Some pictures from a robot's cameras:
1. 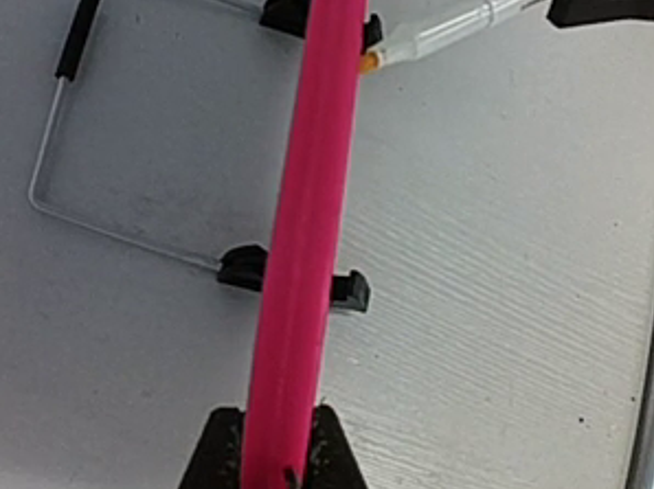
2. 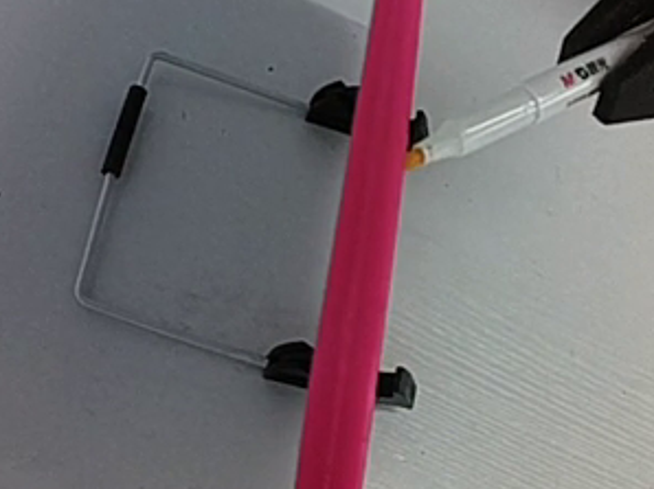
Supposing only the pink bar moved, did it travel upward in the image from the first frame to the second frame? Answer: No.
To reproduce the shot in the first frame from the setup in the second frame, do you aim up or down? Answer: Down.
